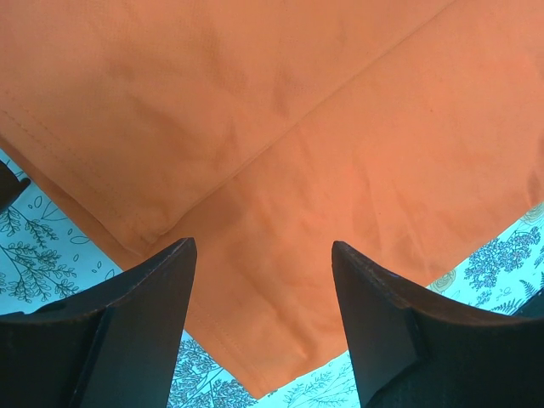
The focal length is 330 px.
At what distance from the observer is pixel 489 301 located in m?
0.318

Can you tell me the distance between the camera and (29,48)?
0.145 m

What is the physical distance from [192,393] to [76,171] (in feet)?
0.600

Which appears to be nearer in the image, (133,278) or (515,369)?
(515,369)

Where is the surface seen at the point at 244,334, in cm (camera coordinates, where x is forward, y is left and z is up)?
(22.7, 1.4, -8.7)

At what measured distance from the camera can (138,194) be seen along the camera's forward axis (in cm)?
17.8

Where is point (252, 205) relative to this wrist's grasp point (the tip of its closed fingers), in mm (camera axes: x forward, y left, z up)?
(53, 7, 19)

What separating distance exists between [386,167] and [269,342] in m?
0.145

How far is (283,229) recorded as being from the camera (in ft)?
0.703

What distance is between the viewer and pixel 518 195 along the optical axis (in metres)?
0.268

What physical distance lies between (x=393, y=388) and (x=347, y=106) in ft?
0.531

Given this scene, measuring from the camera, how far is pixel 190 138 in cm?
17.6

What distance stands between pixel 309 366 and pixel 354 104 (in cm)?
18.9

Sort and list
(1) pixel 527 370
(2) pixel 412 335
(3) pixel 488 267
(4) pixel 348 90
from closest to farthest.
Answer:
(1) pixel 527 370 < (2) pixel 412 335 < (4) pixel 348 90 < (3) pixel 488 267

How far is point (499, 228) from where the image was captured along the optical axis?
0.886ft

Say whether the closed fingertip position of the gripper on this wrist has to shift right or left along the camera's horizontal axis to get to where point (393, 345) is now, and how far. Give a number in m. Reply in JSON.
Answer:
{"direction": "right", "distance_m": 0.032}

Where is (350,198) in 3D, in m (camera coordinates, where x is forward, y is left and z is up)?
(0.224, -0.057, 0.006)

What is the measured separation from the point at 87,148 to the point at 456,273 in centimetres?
29.7

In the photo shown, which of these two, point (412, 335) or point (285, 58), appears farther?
point (285, 58)

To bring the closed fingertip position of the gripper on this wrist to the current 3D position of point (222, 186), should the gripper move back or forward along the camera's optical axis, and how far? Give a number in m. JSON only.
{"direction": "forward", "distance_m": 0.043}

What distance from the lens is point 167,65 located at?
16.3 centimetres

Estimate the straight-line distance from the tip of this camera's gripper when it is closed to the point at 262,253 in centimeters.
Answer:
6.5

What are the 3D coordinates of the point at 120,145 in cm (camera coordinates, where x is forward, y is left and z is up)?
(16.8, 7.4, 3.1)

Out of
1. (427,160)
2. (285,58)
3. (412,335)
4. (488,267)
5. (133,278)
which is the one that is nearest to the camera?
(412,335)

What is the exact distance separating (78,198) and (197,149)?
0.211ft

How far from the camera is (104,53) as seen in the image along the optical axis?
0.505 ft

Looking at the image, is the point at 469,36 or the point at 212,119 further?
the point at 469,36
